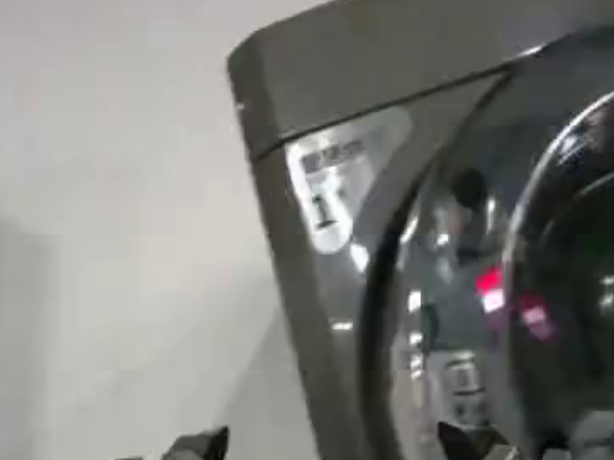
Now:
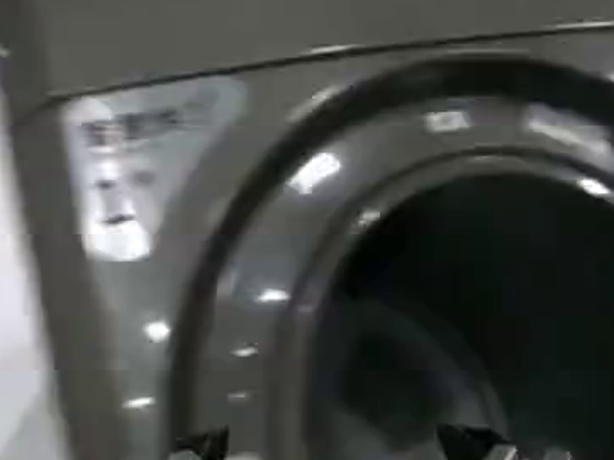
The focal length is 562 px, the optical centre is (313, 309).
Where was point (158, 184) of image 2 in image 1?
[350, 196]
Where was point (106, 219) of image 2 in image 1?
[318, 224]
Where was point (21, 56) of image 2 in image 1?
[257, 111]
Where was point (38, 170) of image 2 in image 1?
[273, 192]
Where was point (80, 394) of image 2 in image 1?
[307, 340]
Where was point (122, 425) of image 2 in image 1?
[333, 360]
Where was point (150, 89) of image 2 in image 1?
[342, 124]
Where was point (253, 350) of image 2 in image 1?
[417, 312]
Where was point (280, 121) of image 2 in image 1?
[438, 137]
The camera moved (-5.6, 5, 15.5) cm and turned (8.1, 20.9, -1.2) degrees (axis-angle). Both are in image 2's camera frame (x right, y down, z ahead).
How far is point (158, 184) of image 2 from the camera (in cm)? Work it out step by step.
Same point in image 1: (350, 196)
Lens distortion: small
With the camera's turn undone = (350, 196) rotated by (-8.1, -20.9, 1.2) degrees = (142, 273)
Parallax in y = 273 - 184 = 89 px
Pixels from centre = 273 - 309 = -36 px
Depth = (focal length · move down - pixels from centre · move ahead) / parallax = (562 · 5 - (-36) · 15.5) / 89 = (2810 - (-558)) / 89 = 3368 / 89 = 37.8 cm
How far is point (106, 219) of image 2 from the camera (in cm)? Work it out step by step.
Same point in image 1: (318, 224)
Lens distortion: small
With the camera's turn undone = (318, 224) rotated by (-8.1, -20.9, 1.2) degrees = (106, 300)
Parallax in y = 300 - 219 = 81 px
Pixels from centre = 300 - 309 = -9 px
Depth = (focal length · move down - pixels from centre · move ahead) / parallax = (562 · 5 - (-9) · 15.5) / 81 = (2810 - (-139.5)) / 81 = 2949.5 / 81 = 36.4 cm
